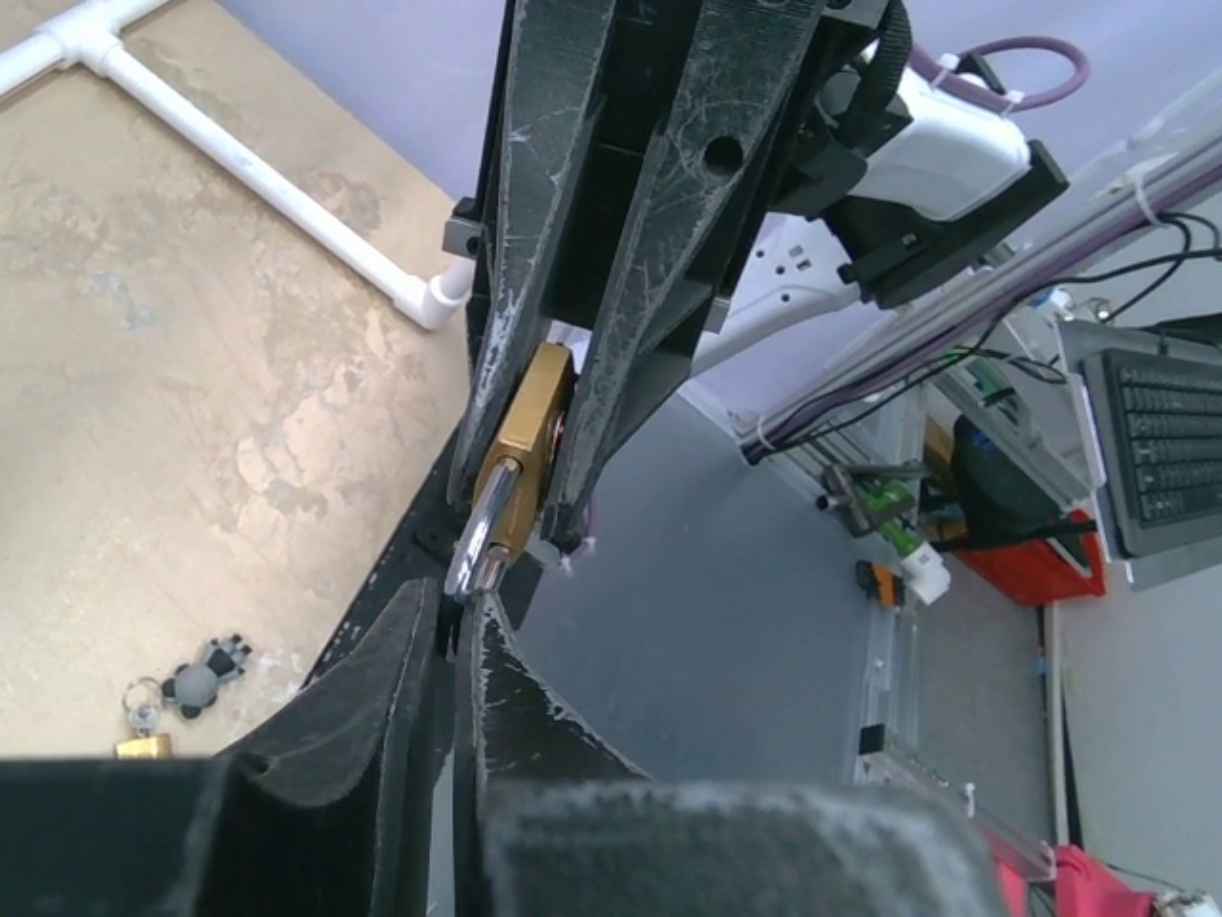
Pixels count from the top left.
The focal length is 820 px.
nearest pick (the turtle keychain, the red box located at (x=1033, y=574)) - the turtle keychain
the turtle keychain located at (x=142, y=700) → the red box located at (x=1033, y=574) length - 302 centimeters
